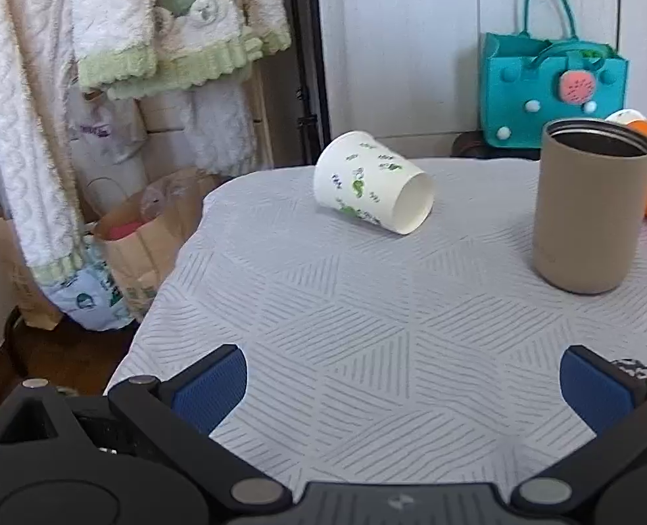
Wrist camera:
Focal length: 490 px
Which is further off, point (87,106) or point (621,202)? Given point (87,106) and point (621,202), the farther one from the lens is point (87,106).
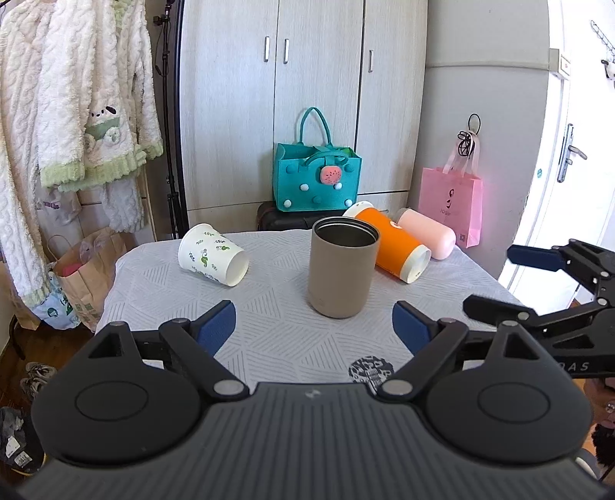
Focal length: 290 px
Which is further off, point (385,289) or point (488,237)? Given point (385,289) and point (488,237), the farther one from the lens is point (488,237).
